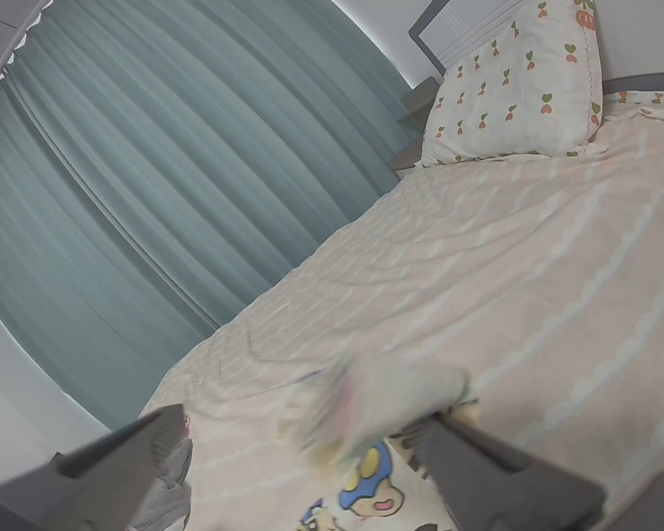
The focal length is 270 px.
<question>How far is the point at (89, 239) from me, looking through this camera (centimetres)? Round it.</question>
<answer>About 118 centimetres.</answer>
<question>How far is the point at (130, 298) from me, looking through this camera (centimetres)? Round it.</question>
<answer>About 134 centimetres.</answer>
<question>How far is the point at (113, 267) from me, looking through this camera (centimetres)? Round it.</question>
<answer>About 126 centimetres.</answer>
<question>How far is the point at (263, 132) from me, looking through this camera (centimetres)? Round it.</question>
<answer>About 122 centimetres.</answer>
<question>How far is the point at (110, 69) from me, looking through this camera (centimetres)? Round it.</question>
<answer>About 93 centimetres.</answer>
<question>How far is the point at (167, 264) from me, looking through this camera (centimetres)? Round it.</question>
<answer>About 130 centimetres.</answer>
